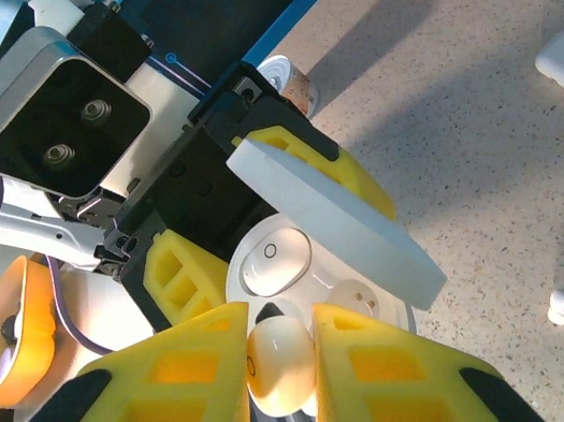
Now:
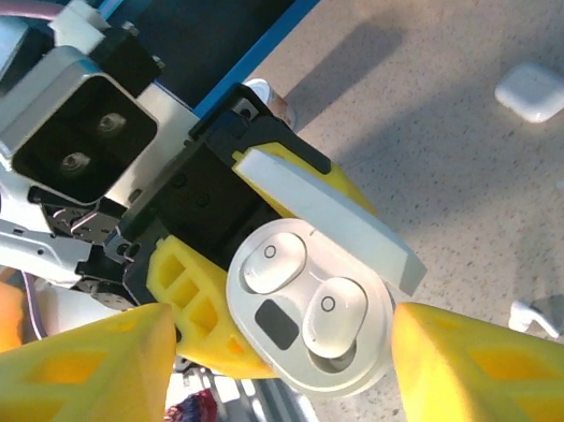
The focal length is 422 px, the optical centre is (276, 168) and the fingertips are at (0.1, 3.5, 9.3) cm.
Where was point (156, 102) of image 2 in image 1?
[148, 85]
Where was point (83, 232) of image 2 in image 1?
[89, 217]
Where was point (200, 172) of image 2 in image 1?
[199, 159]
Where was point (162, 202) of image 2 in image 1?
[160, 193]
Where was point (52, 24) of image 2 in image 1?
[31, 2]
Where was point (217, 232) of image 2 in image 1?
[221, 222]
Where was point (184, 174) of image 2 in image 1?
[182, 162]
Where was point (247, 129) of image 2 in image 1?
[248, 112]
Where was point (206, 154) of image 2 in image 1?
[205, 139]
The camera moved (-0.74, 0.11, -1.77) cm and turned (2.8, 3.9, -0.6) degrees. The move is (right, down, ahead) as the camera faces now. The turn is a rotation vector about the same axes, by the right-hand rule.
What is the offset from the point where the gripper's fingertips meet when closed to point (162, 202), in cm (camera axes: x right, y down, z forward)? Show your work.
Same point in image 1: (160, 193)
Lens distortion: small
With the camera's turn undone = (160, 193) rotated by (-2.8, -3.9, 0.6) degrees = (128, 213)
Disparity in x = 128 - 162 = -34 px
Pixels from centre = 128 - 276 = -148 px
Depth = (focal length * move right - pixels from centre * move ahead) / disparity = (422 * (-0.74) - (-148) * (-1.77)) / (-34) = (-312.28 - 261.96) / (-34) = -574.24 / (-34) = 16.9 cm
Right of the camera = (x - centre x) * depth / focal length = (162 - 276) * 16.9 / 422 = -4.6 cm
Down from the camera = (y - centre y) * depth / focal length = (202 - 168) * 16.9 / 422 = 1.4 cm
From the fingertips = (right, down, depth) - fingertips = (-4.6, 1.4, 16.9) - (0.1, 3.5, 9.3) = (-4.7, -2.1, 7.6) cm
Is that point where the fingertips would close? no
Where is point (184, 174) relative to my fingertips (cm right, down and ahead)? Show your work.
Same point in image 1: (182, 162)
Lens distortion: small
With the camera's turn undone = (182, 162) rotated by (-2.8, -3.9, 0.6) degrees = (151, 182)
Disparity in x = 151 - 184 = -33 px
Pixels from centre = 151 - 276 = -125 px
Depth = (focal length * move right - pixels from centre * move ahead) / disparity = (422 * (-0.74) - (-125) * (-1.77)) / (-33) = (-312.28 - 221.25) / (-33) = -533.53 / (-33) = 16.2 cm
Right of the camera = (x - centre x) * depth / focal length = (184 - 276) * 16.2 / 422 = -3.5 cm
Down from the camera = (y - centre y) * depth / focal length = (174 - 168) * 16.2 / 422 = 0.2 cm
From the fingertips = (right, down, depth) - fingertips = (-3.5, 0.2, 16.2) - (0.1, 3.5, 9.3) = (-3.6, -3.3, 6.9) cm
Is that point where the fingertips would close? no
